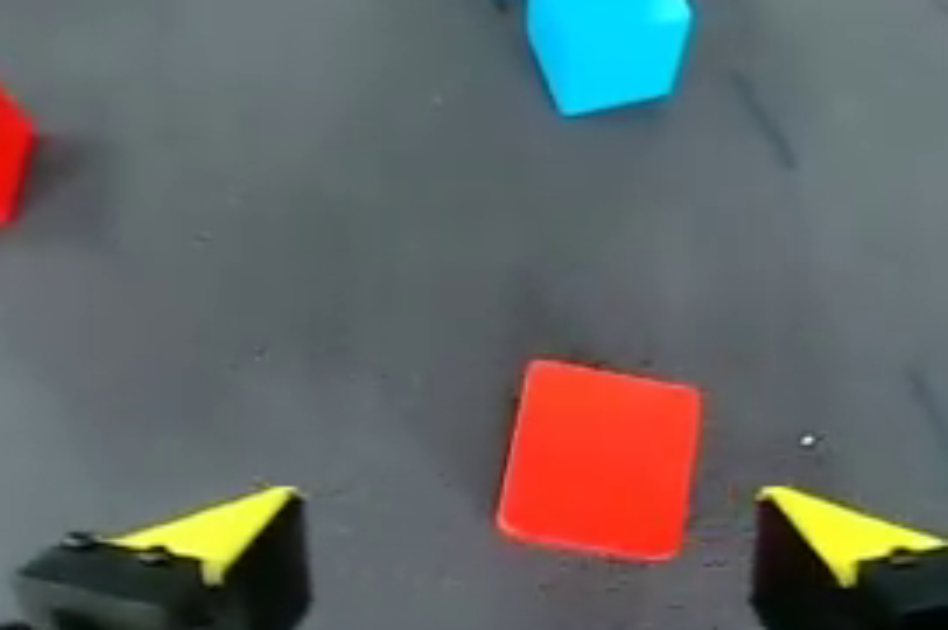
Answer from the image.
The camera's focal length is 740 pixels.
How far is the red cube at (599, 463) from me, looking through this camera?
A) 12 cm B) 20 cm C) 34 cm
A)
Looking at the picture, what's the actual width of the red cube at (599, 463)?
3 cm
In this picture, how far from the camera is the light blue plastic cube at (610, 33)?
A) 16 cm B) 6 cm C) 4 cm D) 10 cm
A)
